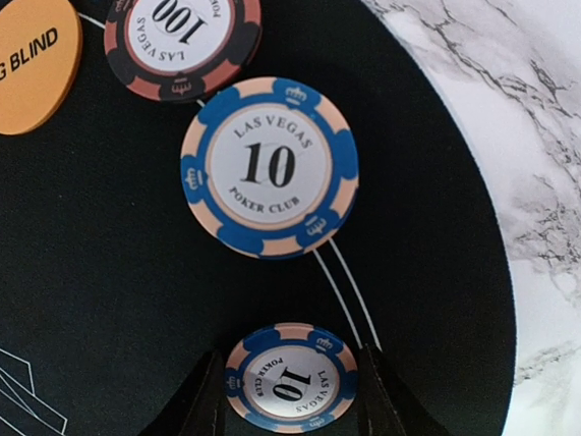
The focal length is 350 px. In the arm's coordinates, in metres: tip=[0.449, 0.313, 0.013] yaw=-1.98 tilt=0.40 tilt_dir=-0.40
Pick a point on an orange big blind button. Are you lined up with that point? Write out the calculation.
Orange big blind button: pixel (26, 61)
Where the gripper would land: (291, 366)
Gap right in the picture ≈ -0.082 m
Gap up in the picture ≈ 0.093 m
Picture right, in the arm's axes = (cos(yaw), sin(yaw)) = (cos(-1.98), sin(-1.98)) = (-0.398, -0.917)
Picture up, in the arm's axes = (-sin(yaw), cos(yaw)) = (0.917, -0.398)
Move = gap right × picture right + gap up × picture up = -0.082 × (-0.398, -0.917) + 0.093 × (0.917, -0.398) = (0.118, 0.038) m
New position = tip + move = (0.449, 0.313) + (0.118, 0.038) = (0.567, 0.351) m
Distance to move = √(0.118² + 0.038²) = 0.124 m
Lined up (within 0.02 m)? 0.124 ≥ 0.02, so no
